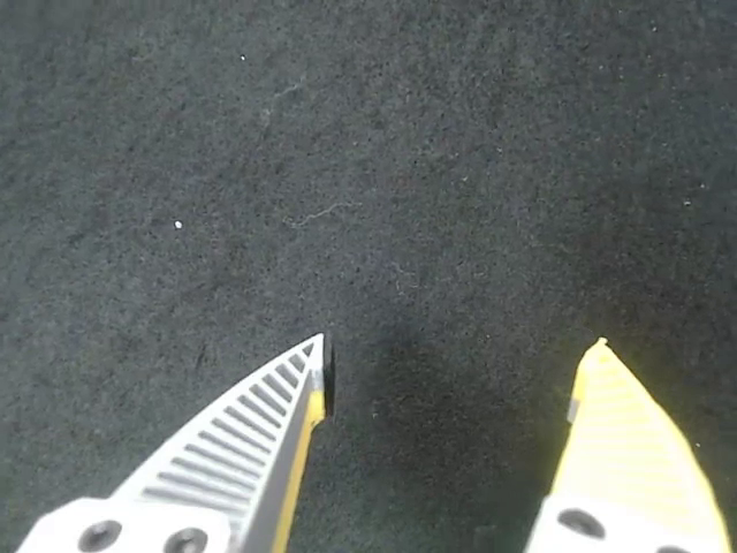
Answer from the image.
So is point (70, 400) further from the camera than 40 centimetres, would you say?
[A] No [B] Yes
[A] No
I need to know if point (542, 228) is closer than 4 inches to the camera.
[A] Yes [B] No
[B] No
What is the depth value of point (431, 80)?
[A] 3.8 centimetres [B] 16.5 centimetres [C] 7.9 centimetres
[B] 16.5 centimetres
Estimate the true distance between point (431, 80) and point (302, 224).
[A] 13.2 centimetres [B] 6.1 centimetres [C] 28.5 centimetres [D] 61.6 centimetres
[B] 6.1 centimetres
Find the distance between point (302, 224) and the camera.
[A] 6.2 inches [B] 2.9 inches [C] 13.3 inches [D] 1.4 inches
[A] 6.2 inches
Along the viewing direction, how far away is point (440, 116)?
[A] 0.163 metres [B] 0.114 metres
[A] 0.163 metres
